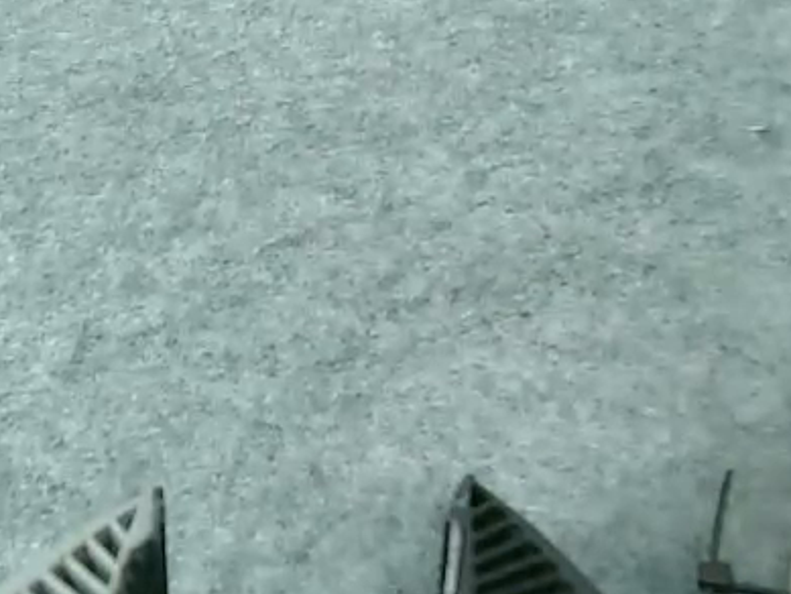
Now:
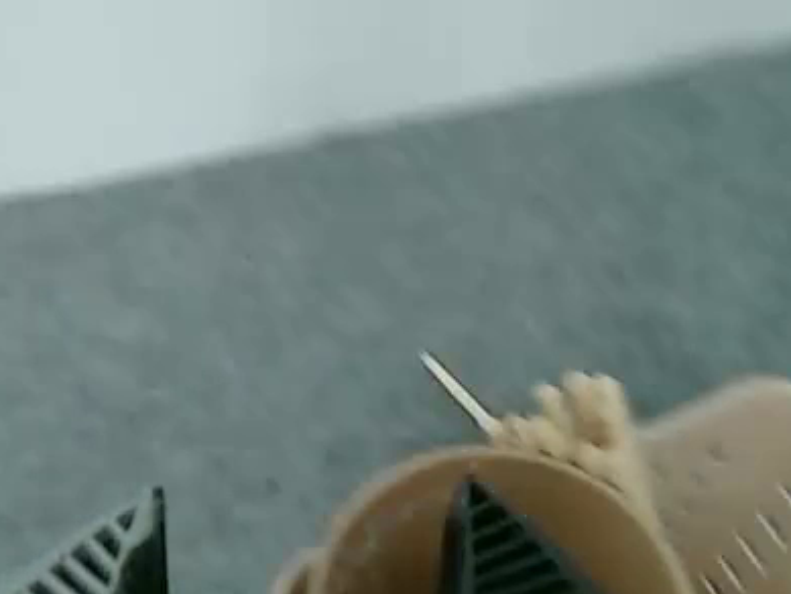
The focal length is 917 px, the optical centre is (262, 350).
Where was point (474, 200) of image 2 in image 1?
out of view
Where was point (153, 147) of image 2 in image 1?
out of view
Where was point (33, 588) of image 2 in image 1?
on the gripper
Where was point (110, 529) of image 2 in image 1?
on the gripper
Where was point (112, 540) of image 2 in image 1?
on the gripper
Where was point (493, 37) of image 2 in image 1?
out of view
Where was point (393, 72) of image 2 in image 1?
out of view
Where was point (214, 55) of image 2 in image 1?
out of view
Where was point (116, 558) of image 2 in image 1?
on the gripper
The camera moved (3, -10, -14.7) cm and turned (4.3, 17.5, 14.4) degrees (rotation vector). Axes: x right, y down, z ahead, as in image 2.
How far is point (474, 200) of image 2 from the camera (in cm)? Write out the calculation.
In image 1: out of view, so can't triangulate
Depth ≈ 50.7 cm
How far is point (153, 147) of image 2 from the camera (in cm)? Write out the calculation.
In image 1: out of view, so can't triangulate
Depth ≈ 55.5 cm
